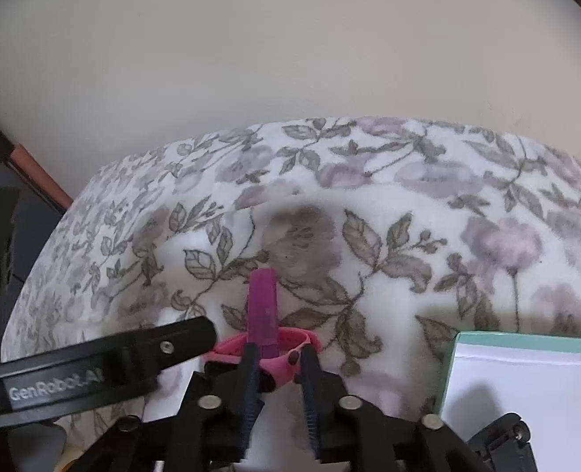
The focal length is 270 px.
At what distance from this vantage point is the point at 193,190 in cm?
32.2

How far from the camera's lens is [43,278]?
0.399 metres

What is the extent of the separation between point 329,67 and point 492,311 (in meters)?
0.294

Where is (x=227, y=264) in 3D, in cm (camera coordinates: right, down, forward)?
(-5.3, 2.3, 22.6)

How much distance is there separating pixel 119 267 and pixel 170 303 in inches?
4.99

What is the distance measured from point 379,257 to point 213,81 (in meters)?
0.348

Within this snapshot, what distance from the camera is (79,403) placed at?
0.051 m

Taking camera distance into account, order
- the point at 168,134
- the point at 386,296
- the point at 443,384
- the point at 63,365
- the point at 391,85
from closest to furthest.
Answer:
the point at 63,365, the point at 443,384, the point at 386,296, the point at 391,85, the point at 168,134

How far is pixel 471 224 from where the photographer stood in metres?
0.171

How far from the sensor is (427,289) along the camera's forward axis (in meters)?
0.156

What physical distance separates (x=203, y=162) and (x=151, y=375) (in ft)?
1.088

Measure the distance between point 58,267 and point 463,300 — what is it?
2.018 ft

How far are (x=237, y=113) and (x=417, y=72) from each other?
26.2 cm

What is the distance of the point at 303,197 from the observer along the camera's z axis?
0.239 m

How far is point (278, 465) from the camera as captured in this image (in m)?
0.117

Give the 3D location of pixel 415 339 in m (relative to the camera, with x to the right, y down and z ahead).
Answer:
(0.075, 0.059, 0.140)

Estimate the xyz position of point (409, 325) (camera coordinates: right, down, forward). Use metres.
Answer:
(0.073, 0.052, 0.147)

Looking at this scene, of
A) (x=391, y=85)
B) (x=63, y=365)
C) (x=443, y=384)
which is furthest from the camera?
(x=391, y=85)

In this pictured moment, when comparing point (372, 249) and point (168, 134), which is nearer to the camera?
point (372, 249)

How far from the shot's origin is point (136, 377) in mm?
62

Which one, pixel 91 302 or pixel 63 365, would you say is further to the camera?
pixel 91 302

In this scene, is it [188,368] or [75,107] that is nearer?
[188,368]

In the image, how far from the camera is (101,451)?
41 mm
